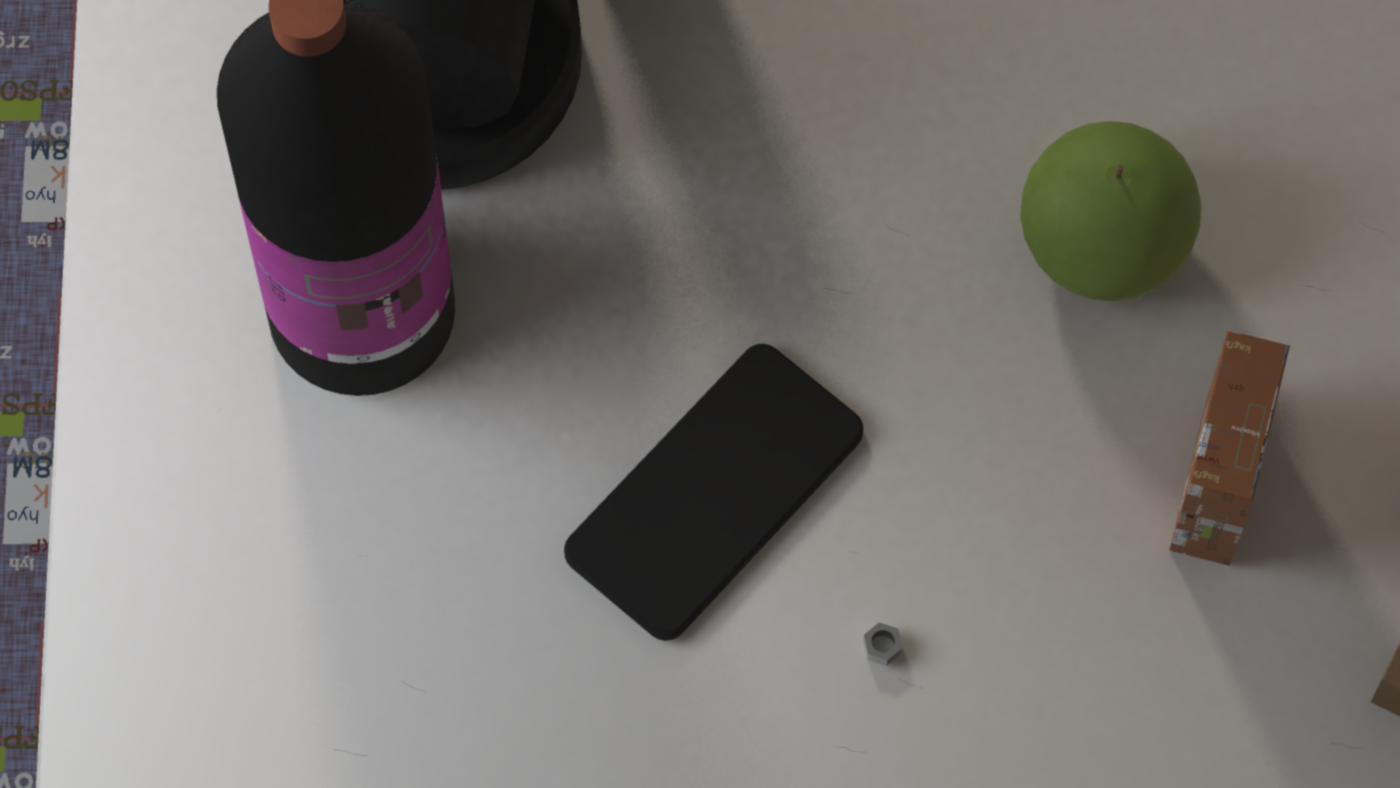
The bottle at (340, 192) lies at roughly 1.76 m from the camera.
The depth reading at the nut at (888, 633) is 1.92 m.
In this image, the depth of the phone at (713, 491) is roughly 1.94 m.
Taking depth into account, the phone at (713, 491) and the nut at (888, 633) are 0.10 m apart.
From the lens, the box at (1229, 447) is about 1.87 m away.
